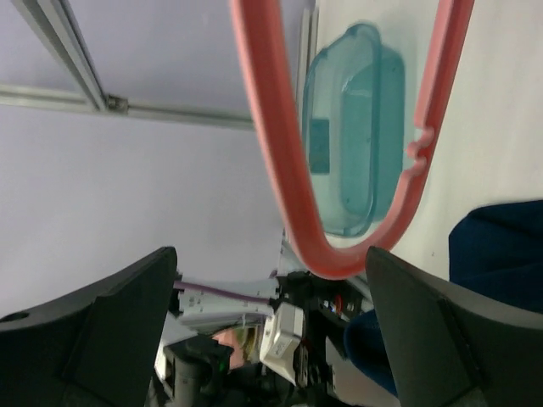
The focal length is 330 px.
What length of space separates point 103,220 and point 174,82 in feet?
1.22

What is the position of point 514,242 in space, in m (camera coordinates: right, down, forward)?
(0.267, 0.039, 0.366)

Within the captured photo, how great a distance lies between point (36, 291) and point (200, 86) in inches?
24.72

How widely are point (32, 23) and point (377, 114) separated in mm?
434

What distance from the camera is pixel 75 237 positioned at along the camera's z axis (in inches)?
30.84

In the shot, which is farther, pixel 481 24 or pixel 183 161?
pixel 183 161

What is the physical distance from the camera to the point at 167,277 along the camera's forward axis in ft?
0.44

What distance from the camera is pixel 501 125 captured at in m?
0.41

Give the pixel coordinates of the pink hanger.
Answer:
(270, 145)

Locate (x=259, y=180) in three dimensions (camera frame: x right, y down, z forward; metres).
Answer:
(-0.044, -0.076, 0.939)

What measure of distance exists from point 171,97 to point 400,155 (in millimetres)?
550

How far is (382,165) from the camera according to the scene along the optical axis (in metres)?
0.52

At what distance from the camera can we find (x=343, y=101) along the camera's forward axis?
725 mm

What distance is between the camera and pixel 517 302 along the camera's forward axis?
31.8cm

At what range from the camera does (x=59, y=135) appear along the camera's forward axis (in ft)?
2.37

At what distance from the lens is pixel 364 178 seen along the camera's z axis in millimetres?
660

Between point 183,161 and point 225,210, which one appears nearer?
point 183,161
